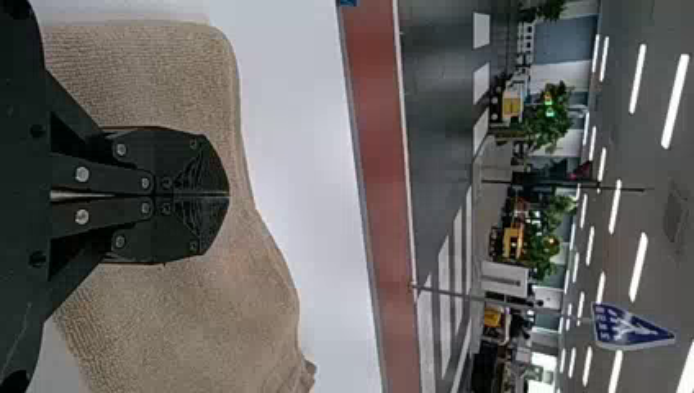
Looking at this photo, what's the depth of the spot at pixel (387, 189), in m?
2.85 m
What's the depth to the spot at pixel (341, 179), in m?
0.48 m
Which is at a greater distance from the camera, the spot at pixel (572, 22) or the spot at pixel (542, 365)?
the spot at pixel (572, 22)
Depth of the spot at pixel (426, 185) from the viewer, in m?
3.93 m
